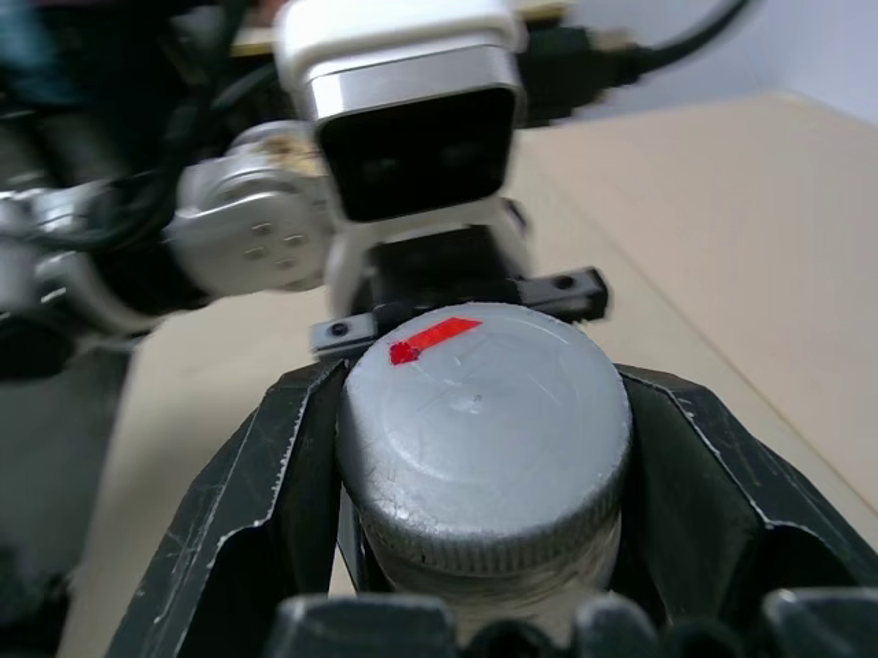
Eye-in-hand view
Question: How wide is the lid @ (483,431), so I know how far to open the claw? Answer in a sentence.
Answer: A gripper closing on the lid @ (483,431) needs an opening of about 1.7 inches.

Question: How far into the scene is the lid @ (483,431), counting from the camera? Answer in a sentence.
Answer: The lid @ (483,431) sits 3.2 inches from the camera.

